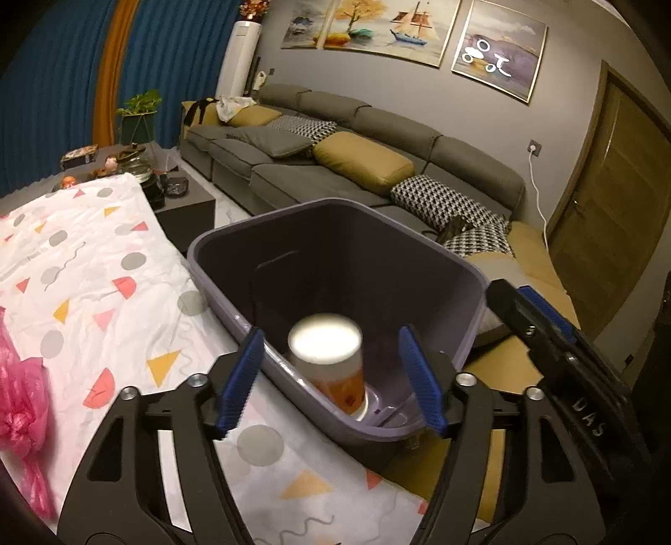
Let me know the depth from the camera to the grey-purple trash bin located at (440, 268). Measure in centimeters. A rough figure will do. approximately 28 centimeters
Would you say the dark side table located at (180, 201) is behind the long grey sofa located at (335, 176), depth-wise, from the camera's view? no
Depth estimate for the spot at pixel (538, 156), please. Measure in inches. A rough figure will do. approximately 45 inches
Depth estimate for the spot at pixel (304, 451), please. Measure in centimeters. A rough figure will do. approximately 14 centimeters
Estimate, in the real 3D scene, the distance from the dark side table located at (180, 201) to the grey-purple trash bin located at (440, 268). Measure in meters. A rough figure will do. approximately 0.88 meters
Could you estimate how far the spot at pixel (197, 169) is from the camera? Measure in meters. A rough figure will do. approximately 1.89 meters
